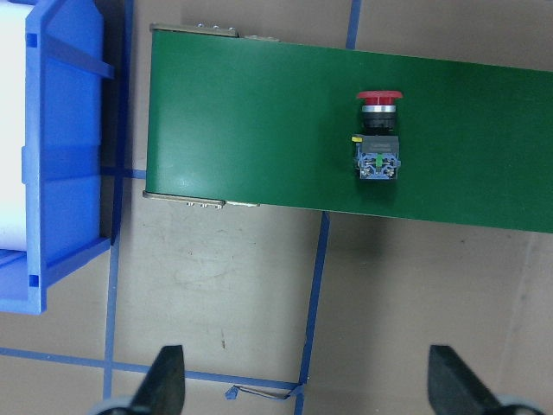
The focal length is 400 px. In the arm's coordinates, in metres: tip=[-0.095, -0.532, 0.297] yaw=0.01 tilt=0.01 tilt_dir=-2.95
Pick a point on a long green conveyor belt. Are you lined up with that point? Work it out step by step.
Long green conveyor belt: at (254, 118)
Going straight down, the gripper lands at: (292, 228)
Error right in the image ≈ -0.035 m
Error up in the image ≈ 0.118 m
Image right, in the arm's axes = (cos(yaw), sin(yaw)) = (cos(0.01), sin(0.01)) = (1.000, 0.010)
Image up, in the arm's axes = (-sin(yaw), cos(yaw)) = (-0.010, 1.000)
Move = error right × image right + error up × image up = -0.035 × (1.000, 0.010) + 0.118 × (-0.010, 1.000) = (-0.036, 0.118) m
Target = tip + move = (-0.095, -0.532) + (-0.036, 0.118) = (-0.131, -0.414) m
Length of the move = √((-0.036)² + 0.118²) = 0.123 m
Lined up (within 0.02 m)? 0.123 ≥ 0.02, so no
